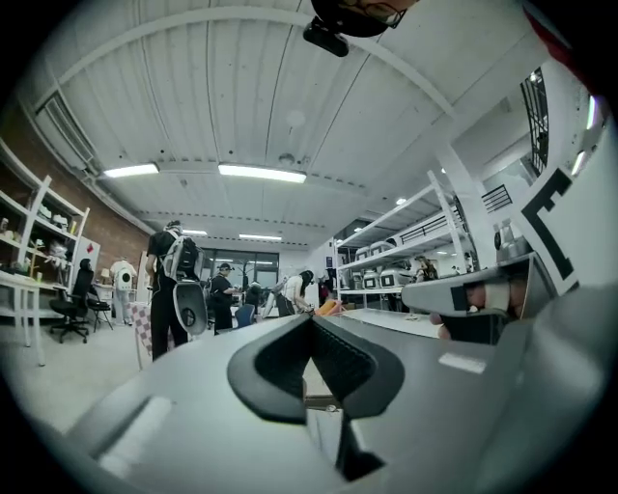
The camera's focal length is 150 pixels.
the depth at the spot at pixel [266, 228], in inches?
161.8 in
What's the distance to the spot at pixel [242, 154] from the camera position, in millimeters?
1833 mm
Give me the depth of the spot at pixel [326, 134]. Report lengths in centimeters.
162.9 cm
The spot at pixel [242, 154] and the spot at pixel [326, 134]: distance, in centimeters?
122.7 cm
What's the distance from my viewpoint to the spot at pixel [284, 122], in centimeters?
144.3 cm
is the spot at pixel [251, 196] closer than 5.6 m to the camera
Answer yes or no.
yes
